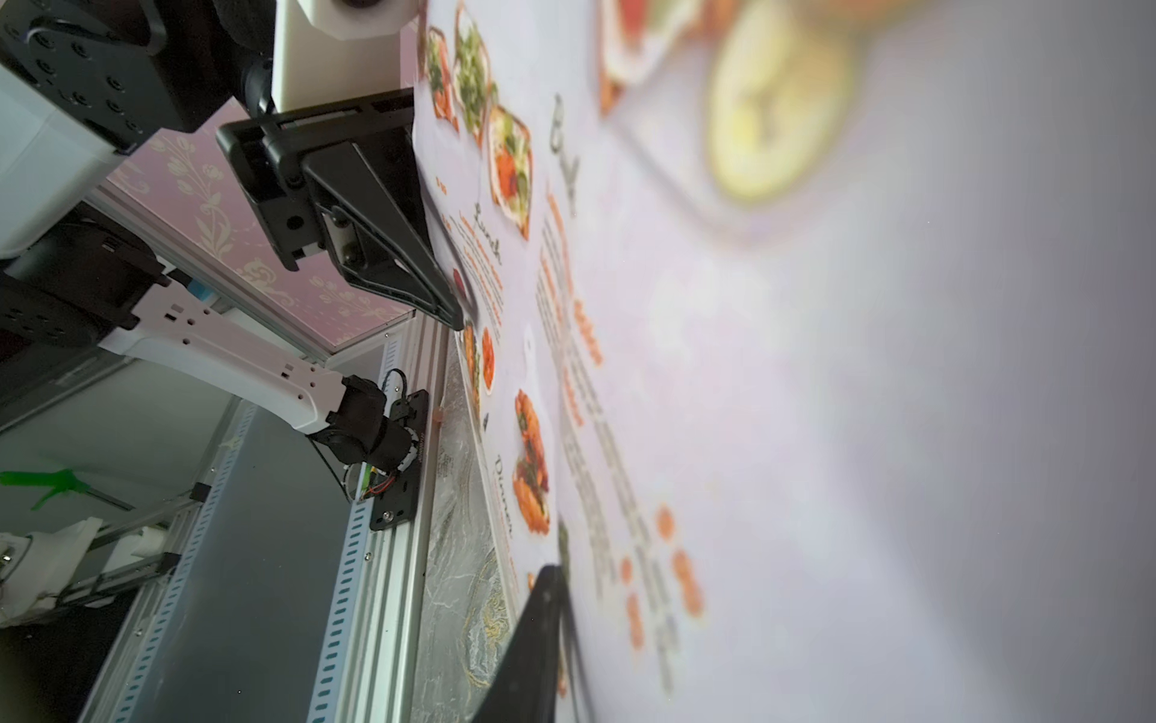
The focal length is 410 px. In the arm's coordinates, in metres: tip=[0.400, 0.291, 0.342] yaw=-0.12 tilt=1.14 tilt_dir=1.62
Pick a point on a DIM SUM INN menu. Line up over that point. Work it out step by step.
DIM SUM INN menu: at (660, 152)
Going straight down, the gripper lands at: (581, 586)
Offset right in the image ≈ 0.037 m
Offset up in the image ≈ 0.028 m
Image right, in the arm's axes = (cos(yaw), sin(yaw)) = (cos(-0.12), sin(-0.12)) = (0.993, -0.120)
Image up, in the arm's axes = (-sin(yaw), cos(yaw)) = (0.120, 0.993)
Move = offset right × image right + offset up × image up = 0.037 × (0.993, -0.120) + 0.028 × (0.120, 0.993) = (0.040, 0.023) m
Goal = tip + move = (0.400, 0.291) + (0.040, 0.023) = (0.440, 0.314) m
Length of the move = √(0.040² + 0.023²) = 0.046 m
Lined up before moving (within 0.02 m)? 0.046 ≥ 0.02, so no
